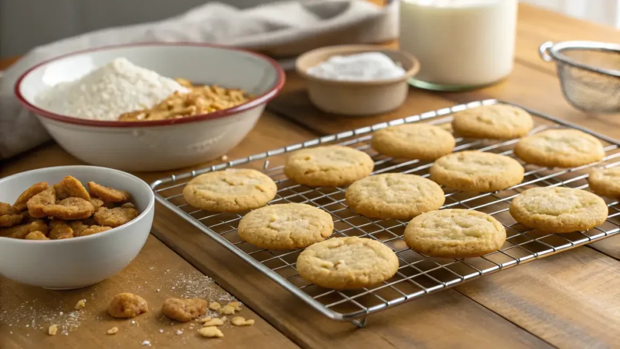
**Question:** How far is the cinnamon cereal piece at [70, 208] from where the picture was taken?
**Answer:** 75.0 centimetres.

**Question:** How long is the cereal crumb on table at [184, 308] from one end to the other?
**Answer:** My estimate is 2.9 centimetres.

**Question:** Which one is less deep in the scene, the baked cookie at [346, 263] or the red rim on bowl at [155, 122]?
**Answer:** Looks like the baked cookie.

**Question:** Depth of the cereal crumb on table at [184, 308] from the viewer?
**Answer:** It's about 73.1 centimetres away.

